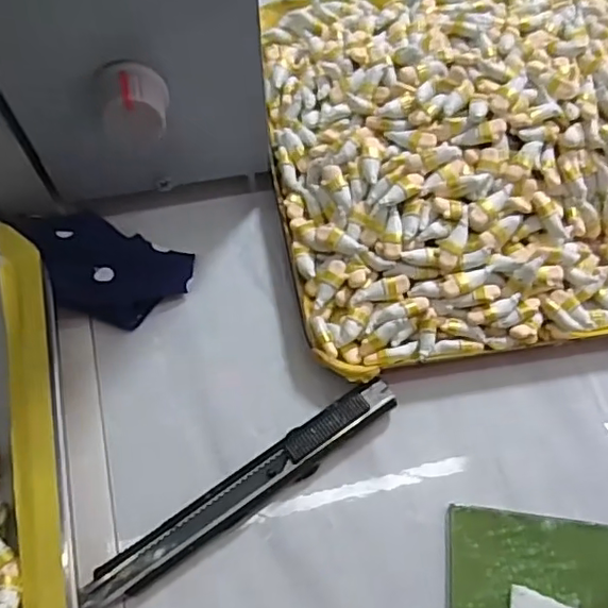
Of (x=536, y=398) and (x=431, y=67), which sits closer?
(x=536, y=398)

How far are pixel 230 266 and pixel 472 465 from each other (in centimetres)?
13.1

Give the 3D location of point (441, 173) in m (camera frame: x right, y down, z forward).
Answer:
(0.057, -0.053, 0.251)

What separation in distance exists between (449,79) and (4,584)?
253mm

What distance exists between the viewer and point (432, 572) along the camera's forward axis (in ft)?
0.692

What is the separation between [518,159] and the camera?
251mm

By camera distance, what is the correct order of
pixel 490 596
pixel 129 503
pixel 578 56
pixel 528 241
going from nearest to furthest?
1. pixel 490 596
2. pixel 129 503
3. pixel 528 241
4. pixel 578 56

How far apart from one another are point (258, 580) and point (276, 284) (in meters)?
0.119

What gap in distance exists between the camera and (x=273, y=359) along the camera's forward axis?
0.250 metres

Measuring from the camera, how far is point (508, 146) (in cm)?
25.3

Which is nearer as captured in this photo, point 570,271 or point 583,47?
point 570,271

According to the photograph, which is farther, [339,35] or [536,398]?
[339,35]

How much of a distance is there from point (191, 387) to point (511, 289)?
13.4 cm

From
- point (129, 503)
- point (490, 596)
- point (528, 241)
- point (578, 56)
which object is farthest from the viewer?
point (578, 56)

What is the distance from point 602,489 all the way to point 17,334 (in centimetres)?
23.1

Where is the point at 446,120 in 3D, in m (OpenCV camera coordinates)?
(0.060, -0.075, 0.255)

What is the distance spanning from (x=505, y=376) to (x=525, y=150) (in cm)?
9.4

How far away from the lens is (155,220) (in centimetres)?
27.5

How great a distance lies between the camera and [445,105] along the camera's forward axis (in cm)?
25.7

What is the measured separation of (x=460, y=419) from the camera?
0.772ft

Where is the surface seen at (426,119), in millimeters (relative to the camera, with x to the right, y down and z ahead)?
(52, -76, 259)

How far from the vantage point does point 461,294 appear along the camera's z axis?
0.237 metres

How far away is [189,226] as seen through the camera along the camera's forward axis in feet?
0.900
